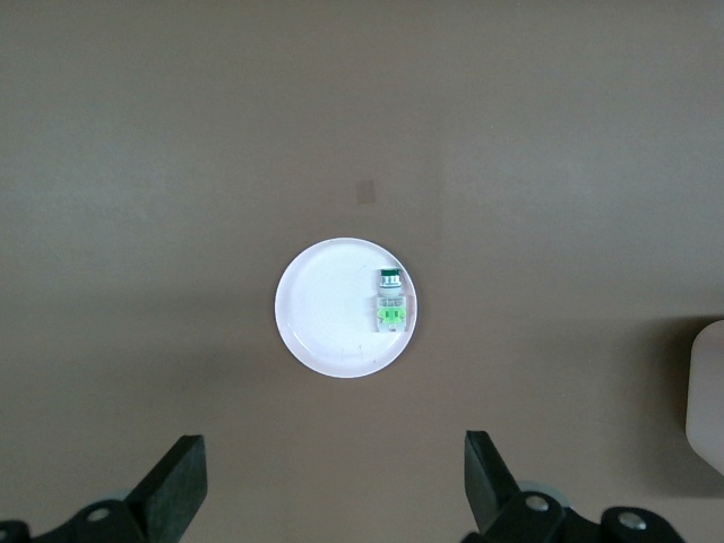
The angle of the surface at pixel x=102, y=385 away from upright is 90 degrees.
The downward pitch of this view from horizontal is 85 degrees.
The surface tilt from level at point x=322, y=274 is 1 degree.
